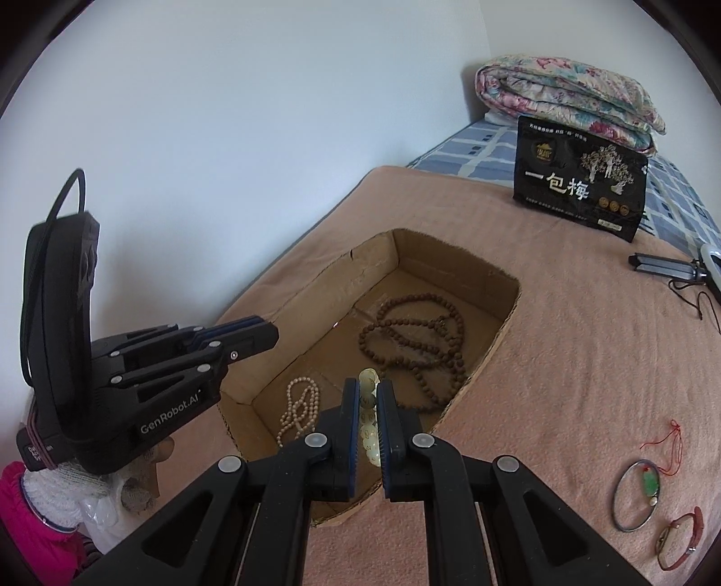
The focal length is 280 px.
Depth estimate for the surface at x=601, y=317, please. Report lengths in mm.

Roughly 232 mm.

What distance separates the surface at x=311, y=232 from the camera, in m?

Roughly 0.454 m.

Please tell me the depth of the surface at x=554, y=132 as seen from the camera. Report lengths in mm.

It's roughly 281 mm from the lens.

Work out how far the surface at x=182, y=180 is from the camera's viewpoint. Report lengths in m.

I'd estimate 0.275 m.

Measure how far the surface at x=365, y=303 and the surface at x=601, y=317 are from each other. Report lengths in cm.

Close to 28.6 cm.

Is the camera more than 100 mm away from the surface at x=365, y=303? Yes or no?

yes

